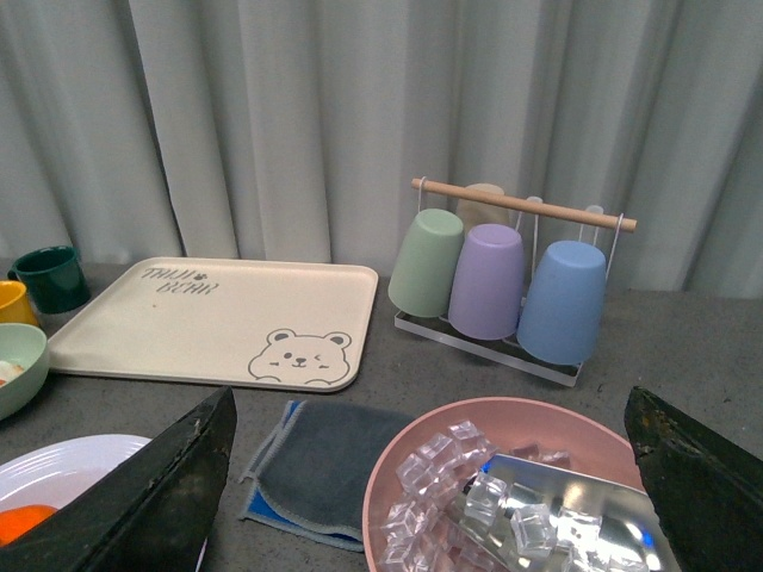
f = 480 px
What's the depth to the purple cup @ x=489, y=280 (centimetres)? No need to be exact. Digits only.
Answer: 47
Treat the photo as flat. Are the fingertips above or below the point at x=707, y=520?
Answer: Above.
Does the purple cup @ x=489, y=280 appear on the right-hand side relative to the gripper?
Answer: Yes.
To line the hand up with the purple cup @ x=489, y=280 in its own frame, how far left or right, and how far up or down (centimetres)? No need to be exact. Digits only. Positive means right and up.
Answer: [10, -16]
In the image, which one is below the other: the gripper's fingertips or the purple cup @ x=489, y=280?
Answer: The gripper's fingertips.
